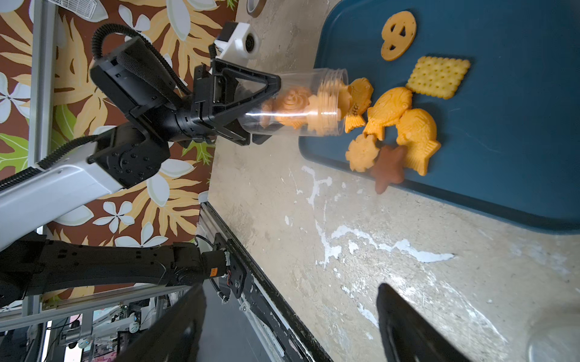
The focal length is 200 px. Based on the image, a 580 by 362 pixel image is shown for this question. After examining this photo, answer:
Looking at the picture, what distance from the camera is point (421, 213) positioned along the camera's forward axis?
21.0 cm

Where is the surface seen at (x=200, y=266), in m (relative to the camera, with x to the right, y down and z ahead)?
(-0.212, 0.192, 0.486)

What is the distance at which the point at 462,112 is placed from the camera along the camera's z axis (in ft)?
0.613

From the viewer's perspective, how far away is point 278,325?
0.375 metres

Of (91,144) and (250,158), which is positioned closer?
(91,144)

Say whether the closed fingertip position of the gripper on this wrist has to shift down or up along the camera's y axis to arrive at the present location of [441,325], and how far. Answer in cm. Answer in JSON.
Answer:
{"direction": "down", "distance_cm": 7.7}

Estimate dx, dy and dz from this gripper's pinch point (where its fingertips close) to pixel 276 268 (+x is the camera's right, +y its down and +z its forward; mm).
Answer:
(-25, 109, 301)

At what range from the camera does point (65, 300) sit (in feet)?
1.937

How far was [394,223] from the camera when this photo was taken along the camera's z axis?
0.755 feet

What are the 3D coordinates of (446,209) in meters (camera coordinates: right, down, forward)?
(0.151, 0.026, 0.194)

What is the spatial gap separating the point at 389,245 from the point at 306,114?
16.6 cm

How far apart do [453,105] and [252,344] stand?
518mm

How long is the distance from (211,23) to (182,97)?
0.546 m

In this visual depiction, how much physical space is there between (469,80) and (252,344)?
538 millimetres

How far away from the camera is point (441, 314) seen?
193 mm

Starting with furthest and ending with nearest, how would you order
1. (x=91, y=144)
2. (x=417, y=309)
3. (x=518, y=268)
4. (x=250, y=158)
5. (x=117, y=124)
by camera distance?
(x=117, y=124), (x=250, y=158), (x=91, y=144), (x=417, y=309), (x=518, y=268)

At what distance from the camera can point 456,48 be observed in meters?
0.193

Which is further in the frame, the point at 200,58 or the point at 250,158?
the point at 200,58

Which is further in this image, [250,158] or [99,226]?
[99,226]

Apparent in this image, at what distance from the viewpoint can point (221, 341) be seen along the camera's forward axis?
0.559m

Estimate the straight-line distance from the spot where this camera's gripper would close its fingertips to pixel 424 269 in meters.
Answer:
0.179

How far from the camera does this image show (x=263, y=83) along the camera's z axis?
219 mm

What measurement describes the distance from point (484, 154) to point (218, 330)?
67.9cm

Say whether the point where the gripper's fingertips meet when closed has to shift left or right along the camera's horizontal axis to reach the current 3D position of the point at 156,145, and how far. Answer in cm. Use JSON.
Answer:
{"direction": "left", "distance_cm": 17.7}

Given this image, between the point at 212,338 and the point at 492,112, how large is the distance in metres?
0.773

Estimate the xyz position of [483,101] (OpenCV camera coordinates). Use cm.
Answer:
(16.9, -6.4, 17.6)

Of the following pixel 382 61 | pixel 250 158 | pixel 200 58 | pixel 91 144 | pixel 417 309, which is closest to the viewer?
pixel 417 309
